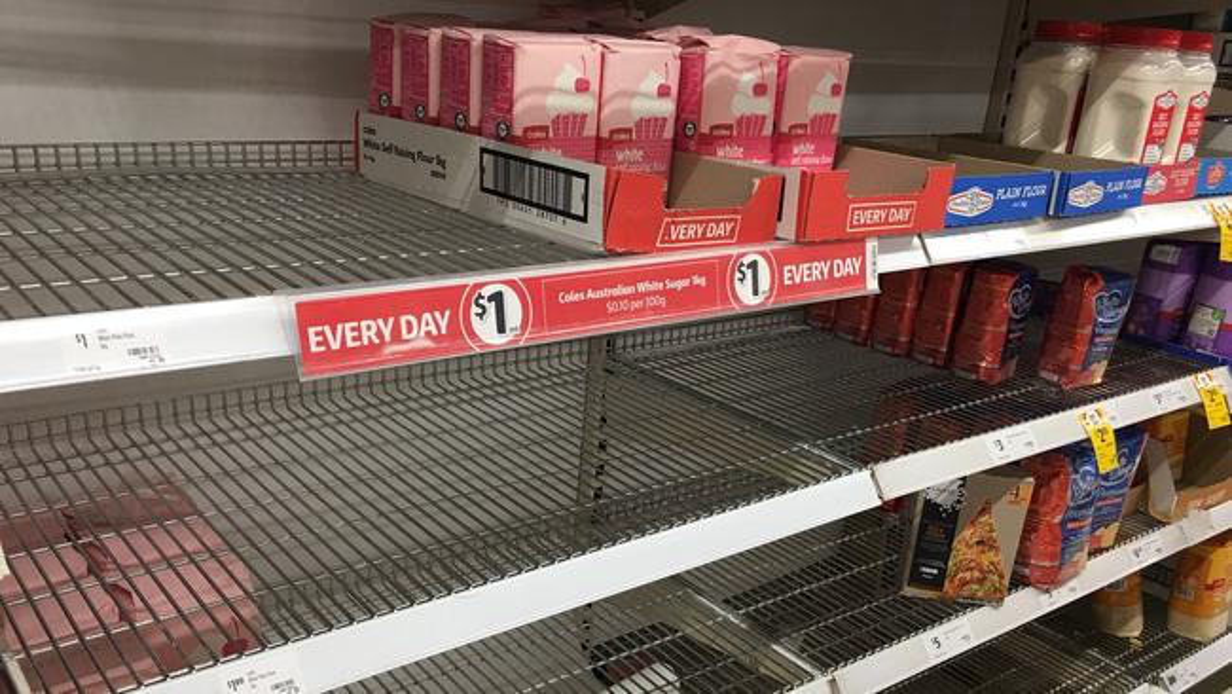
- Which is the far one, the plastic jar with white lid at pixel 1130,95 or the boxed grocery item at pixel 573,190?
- the plastic jar with white lid
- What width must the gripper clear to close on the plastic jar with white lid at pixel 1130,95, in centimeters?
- 12 centimetres
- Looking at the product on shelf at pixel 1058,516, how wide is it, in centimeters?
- 8 centimetres
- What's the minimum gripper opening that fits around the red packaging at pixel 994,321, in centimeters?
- 9 centimetres
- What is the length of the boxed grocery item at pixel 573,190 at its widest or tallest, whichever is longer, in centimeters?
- 43 centimetres
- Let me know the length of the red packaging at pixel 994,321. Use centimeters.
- 16 centimetres
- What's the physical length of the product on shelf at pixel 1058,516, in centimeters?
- 19 centimetres
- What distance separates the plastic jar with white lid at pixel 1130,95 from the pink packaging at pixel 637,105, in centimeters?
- 74 centimetres
